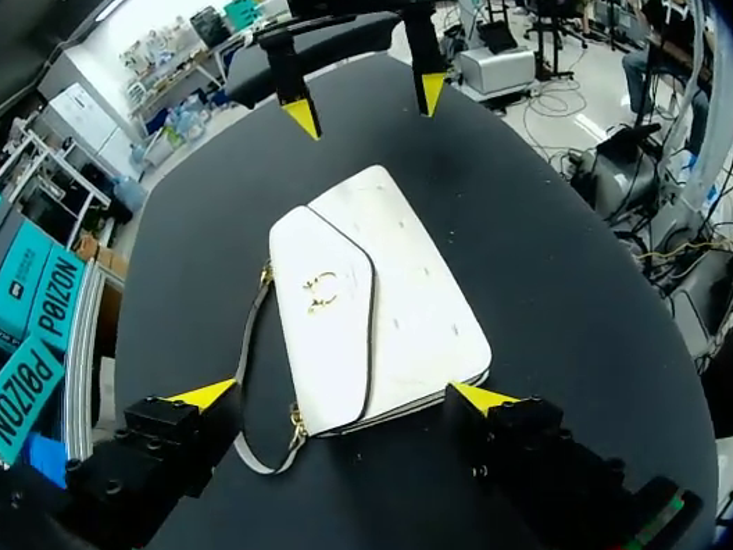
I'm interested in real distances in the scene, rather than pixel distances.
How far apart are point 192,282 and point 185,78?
451.9 centimetres

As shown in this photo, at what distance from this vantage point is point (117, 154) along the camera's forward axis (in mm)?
2614

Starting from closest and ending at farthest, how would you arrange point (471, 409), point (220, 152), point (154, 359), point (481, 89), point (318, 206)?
point (471, 409), point (318, 206), point (154, 359), point (220, 152), point (481, 89)

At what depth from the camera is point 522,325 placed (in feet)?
0.702

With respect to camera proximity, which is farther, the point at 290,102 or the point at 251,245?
the point at 251,245

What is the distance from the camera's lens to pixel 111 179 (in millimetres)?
2414

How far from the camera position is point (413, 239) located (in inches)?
8.79

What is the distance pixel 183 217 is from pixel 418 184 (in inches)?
16.79

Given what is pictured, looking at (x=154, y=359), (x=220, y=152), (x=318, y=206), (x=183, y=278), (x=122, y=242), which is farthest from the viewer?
(x=122, y=242)

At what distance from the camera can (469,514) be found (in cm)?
15.4

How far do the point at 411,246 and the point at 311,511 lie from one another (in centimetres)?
23.6

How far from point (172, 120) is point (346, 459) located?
4.215 m

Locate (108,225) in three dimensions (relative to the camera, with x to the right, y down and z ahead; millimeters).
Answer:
(-3136, -652, 2545)

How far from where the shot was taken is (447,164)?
1.049 ft

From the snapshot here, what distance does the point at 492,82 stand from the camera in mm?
1310

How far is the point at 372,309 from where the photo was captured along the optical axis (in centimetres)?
20.6

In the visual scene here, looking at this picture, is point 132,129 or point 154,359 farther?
point 132,129

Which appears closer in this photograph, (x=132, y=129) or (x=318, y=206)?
(x=318, y=206)

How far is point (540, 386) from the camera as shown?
0.611 feet

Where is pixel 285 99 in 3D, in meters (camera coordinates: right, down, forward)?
(-0.061, -0.140, 0.197)

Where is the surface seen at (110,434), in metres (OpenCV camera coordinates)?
(-1.008, 0.633, 0.699)

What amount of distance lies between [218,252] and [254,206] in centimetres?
8.5

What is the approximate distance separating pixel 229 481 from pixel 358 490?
5.37 inches
